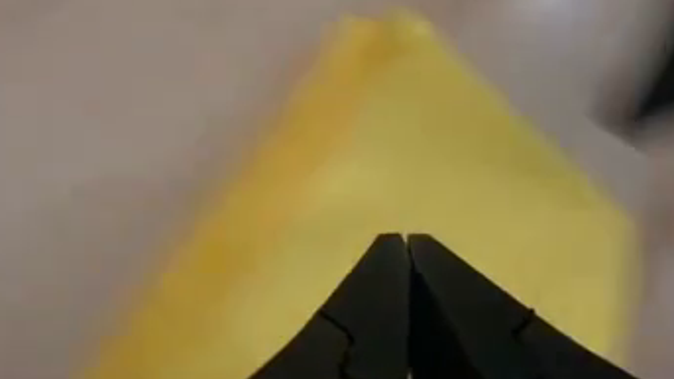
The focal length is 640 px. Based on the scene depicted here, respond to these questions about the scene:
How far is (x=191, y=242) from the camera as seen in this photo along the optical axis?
7.50 inches

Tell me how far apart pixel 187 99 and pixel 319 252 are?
6.6cm

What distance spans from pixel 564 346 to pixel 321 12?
0.207m

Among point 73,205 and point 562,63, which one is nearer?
point 73,205

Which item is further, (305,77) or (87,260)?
(305,77)

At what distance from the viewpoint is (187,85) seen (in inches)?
8.34

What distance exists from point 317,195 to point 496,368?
0.509 ft

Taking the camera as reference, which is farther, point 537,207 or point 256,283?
point 537,207

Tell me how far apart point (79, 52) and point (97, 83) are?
1.2 cm

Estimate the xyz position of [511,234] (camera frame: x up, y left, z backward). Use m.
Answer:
(-0.018, -0.068, -0.247)

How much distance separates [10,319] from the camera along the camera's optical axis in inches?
6.40

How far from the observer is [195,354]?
0.585 ft

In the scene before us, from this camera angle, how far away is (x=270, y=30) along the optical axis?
9.32 inches

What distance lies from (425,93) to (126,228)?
0.132 m

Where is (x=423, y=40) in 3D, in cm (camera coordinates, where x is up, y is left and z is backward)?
(6.4, -3.7, -27.1)

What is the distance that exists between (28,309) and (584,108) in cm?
25.1

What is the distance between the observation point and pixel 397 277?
0.282ft

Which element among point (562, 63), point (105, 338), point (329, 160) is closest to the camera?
point (105, 338)

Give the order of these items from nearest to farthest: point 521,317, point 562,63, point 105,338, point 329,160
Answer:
point 521,317, point 105,338, point 329,160, point 562,63

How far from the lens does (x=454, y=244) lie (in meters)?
0.232

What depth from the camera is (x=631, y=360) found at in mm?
248

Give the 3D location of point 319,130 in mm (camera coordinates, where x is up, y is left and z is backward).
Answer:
(21, 6, -227)

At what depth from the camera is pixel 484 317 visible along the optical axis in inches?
2.93
